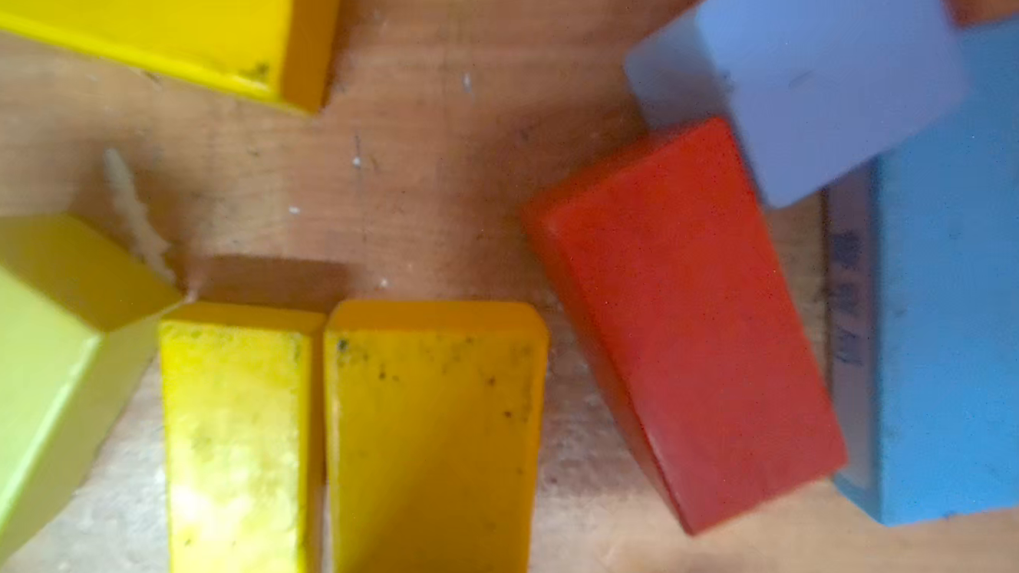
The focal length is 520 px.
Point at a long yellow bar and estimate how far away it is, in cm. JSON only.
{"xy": [434, 372], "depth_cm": 6.9}
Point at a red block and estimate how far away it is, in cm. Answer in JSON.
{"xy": [649, 238], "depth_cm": 7.8}
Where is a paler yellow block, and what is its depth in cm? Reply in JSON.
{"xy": [20, 343], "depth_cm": 8.5}
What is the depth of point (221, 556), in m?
0.11
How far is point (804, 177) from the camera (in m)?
0.08
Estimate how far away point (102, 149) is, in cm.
10.7
